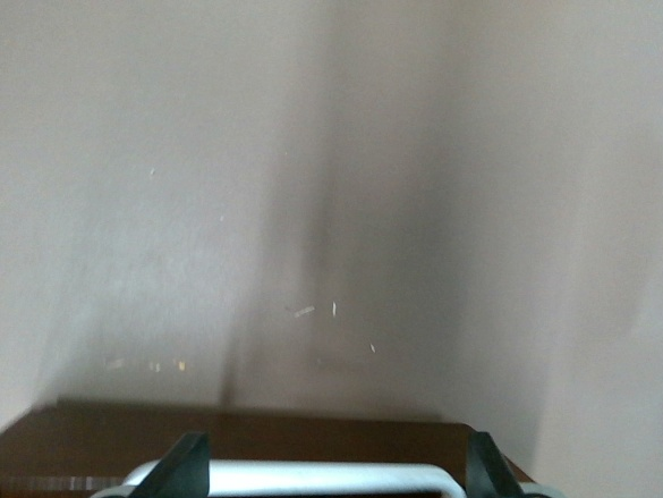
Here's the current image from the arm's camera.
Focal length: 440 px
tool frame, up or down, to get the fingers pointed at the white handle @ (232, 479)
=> down
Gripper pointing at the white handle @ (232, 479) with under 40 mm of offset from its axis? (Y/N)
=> N
